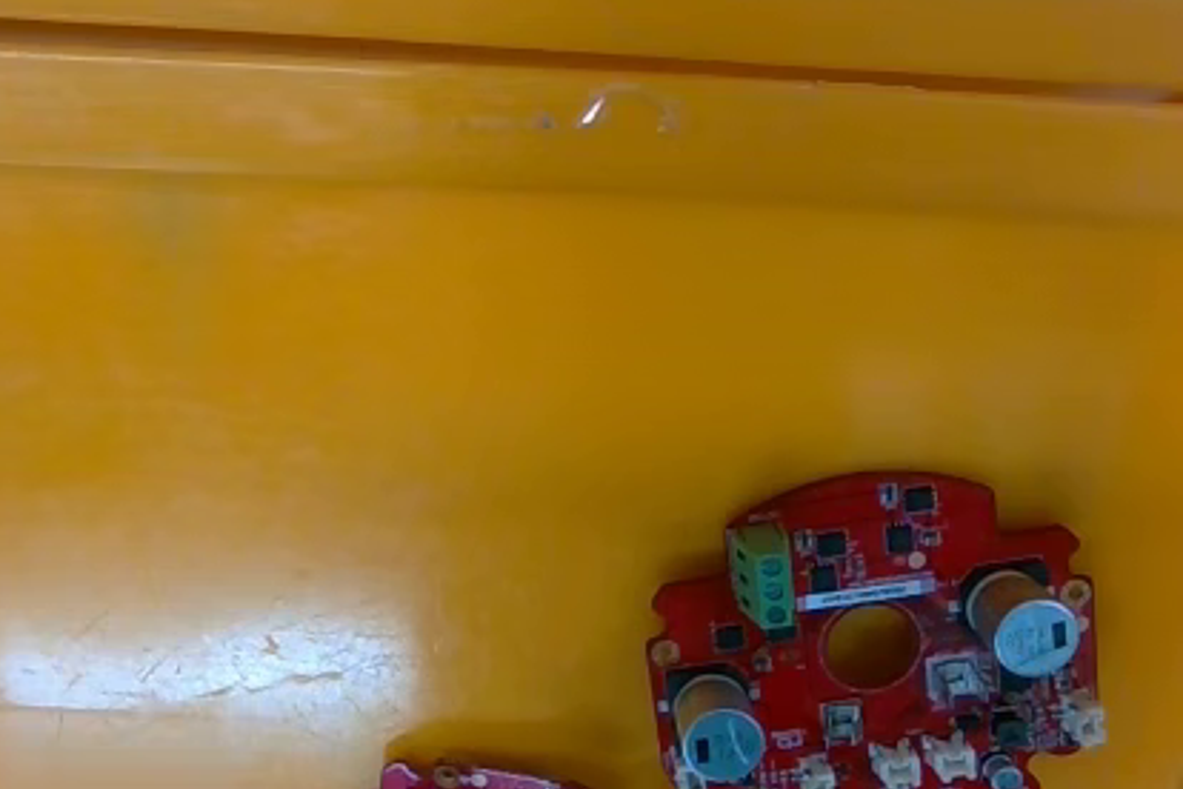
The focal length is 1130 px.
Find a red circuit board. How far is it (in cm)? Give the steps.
Pixel: (924, 547)
Endpoints: (653, 686), (1095, 656)
Size in pixels = √((1095 - 653)² + (686 - 656)²) = 443 px
Physical size ≈ 9.1 cm
Distance = focal length × physical size / size in pixels = 1130 × 9.1 / 443 = 23.2 cm
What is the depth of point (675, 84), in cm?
13.1
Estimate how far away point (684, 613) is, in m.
0.229
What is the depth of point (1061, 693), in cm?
22.8
